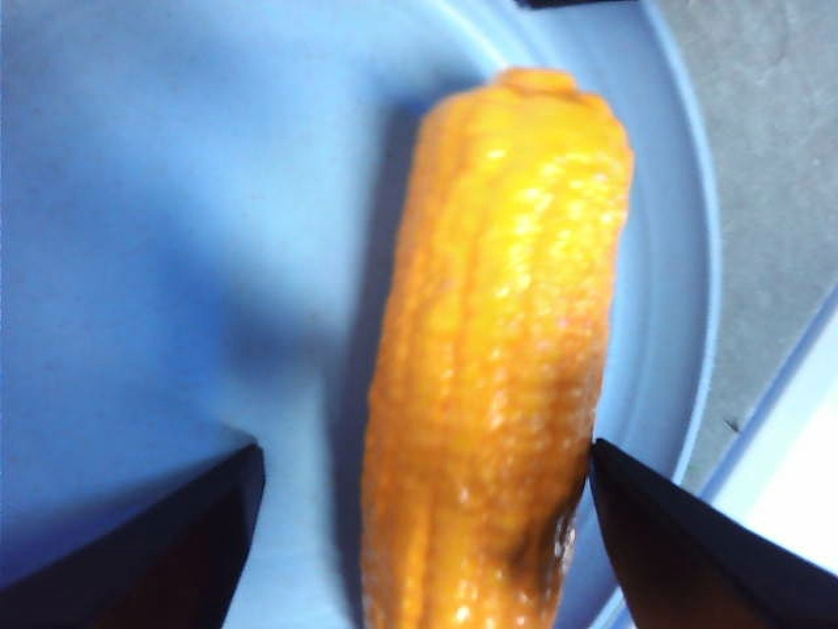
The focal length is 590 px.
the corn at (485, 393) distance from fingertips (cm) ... 2.4
